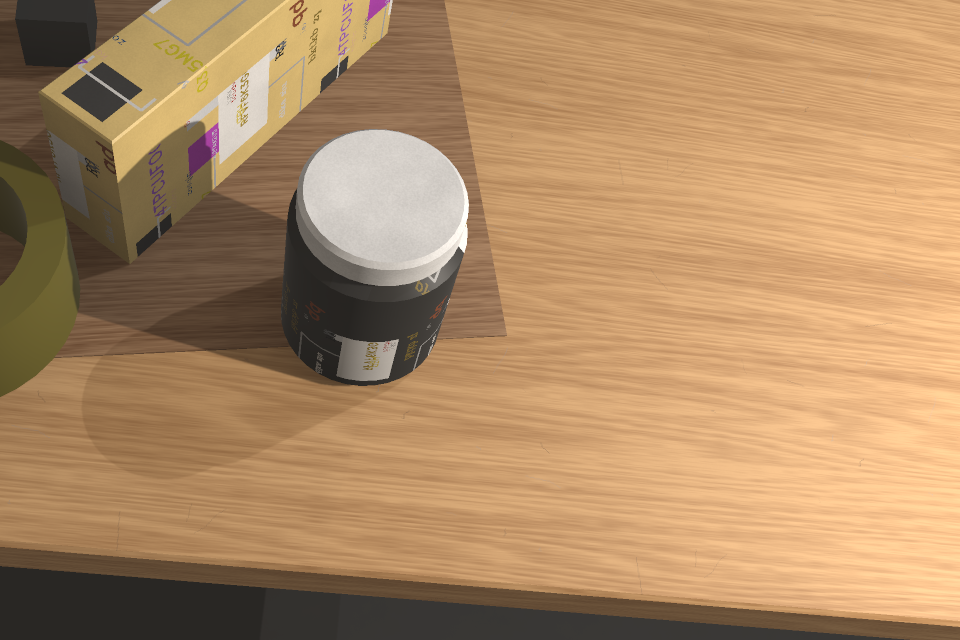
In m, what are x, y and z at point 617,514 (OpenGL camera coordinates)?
(0.058, -0.083, -0.477)

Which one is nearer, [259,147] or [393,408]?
[393,408]

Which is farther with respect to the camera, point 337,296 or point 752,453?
point 752,453

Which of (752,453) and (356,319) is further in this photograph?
(752,453)

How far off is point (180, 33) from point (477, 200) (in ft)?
0.53

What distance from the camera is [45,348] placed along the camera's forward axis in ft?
1.48

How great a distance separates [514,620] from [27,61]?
3.099 ft

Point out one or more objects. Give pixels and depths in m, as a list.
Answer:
- cube (56, 31): 0.517 m

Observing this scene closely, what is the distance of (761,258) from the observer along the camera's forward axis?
0.56 m

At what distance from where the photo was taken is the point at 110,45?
441mm

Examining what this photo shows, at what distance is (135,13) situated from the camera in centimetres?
56.2

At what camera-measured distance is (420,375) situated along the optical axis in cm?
49.2

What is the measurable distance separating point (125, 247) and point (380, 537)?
0.17 metres

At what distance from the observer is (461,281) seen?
0.52 meters

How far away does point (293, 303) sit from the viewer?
1.475 feet

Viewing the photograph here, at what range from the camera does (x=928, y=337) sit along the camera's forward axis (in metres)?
0.56

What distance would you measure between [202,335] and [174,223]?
58mm

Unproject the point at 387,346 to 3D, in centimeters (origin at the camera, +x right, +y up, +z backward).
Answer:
(-3.7, -1.1, -44.9)
